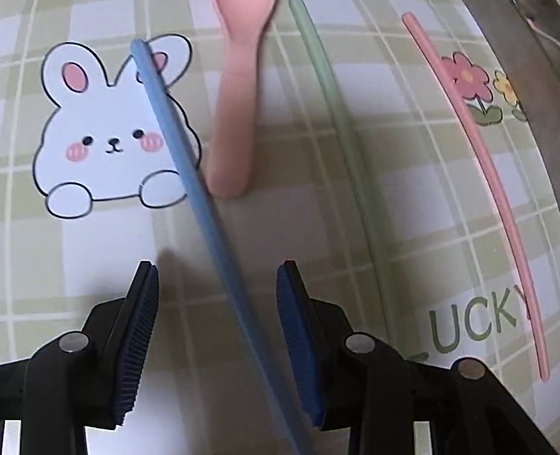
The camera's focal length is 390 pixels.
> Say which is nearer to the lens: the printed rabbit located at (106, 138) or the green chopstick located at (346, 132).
The printed rabbit.
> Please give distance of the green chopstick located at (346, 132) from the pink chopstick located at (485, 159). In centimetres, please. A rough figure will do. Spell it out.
Eight centimetres.
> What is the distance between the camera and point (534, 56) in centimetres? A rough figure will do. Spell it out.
Nineteen centimetres.
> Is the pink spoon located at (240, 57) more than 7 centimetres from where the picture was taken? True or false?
True.
